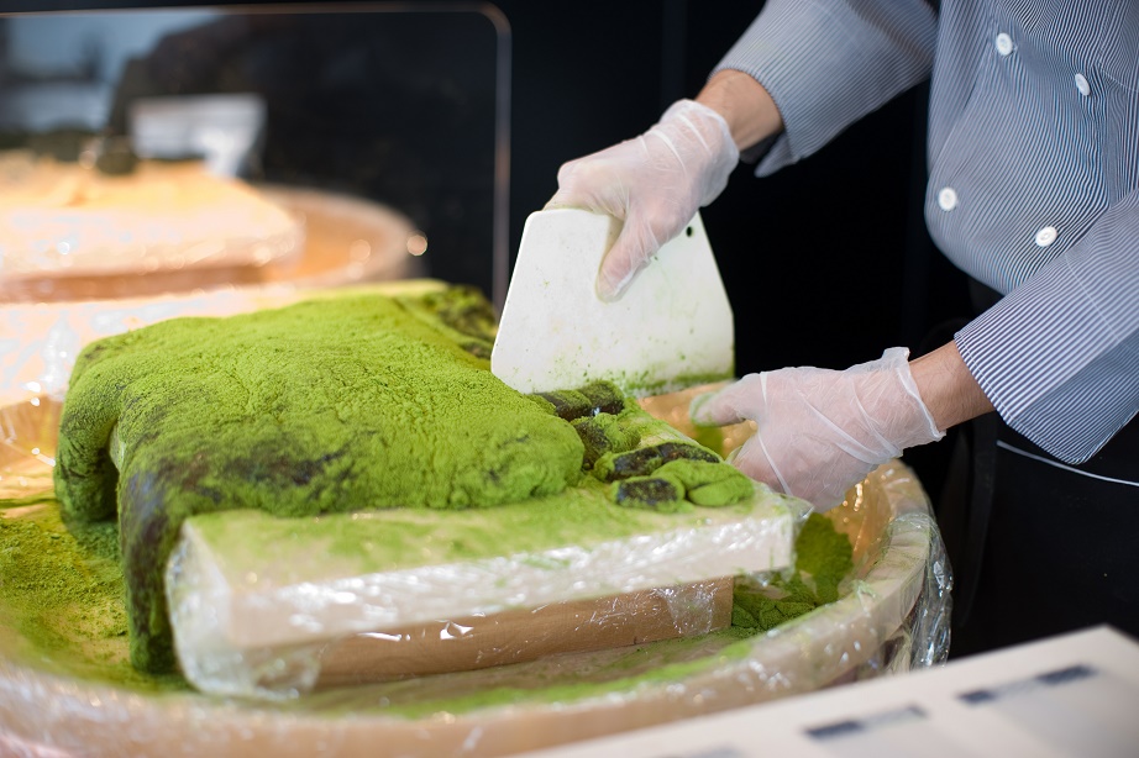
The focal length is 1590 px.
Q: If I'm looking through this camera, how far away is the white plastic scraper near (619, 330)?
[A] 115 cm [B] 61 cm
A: [A] 115 cm
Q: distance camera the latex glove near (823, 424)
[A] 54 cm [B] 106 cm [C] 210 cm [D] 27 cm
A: [B] 106 cm
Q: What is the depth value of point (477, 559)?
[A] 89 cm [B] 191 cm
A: [A] 89 cm
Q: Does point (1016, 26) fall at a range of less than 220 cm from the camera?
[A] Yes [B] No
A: [A] Yes
